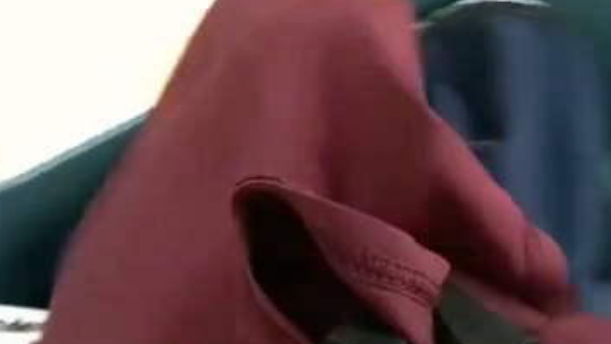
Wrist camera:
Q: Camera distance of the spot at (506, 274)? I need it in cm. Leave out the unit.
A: 10
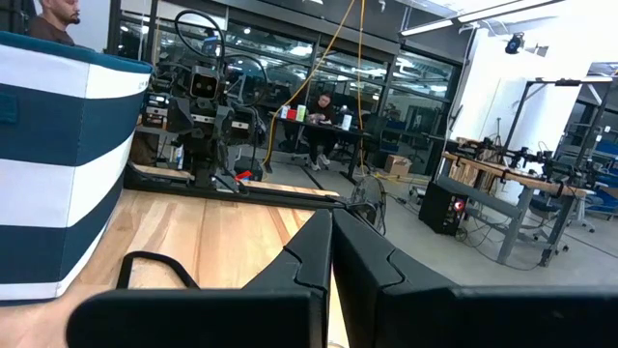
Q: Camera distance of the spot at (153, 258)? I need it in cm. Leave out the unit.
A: 45
